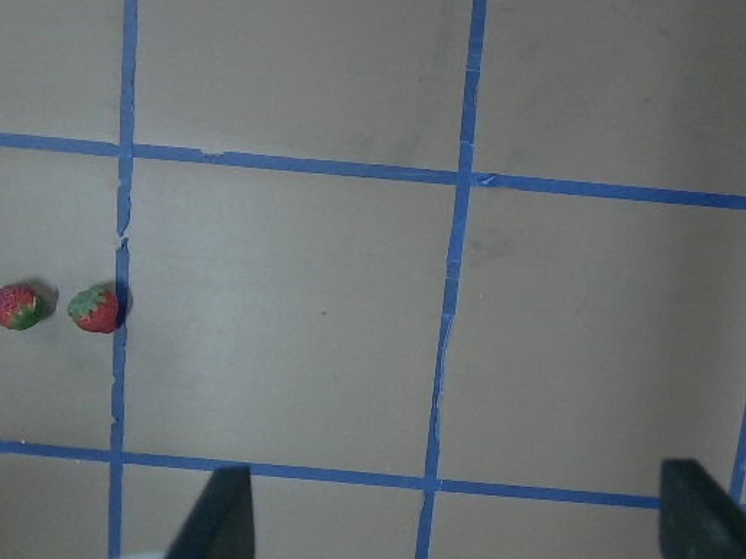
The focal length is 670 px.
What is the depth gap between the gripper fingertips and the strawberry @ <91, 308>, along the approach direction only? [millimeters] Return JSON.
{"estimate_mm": 309}

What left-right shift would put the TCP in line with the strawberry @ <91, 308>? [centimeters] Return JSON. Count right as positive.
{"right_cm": -23.3}

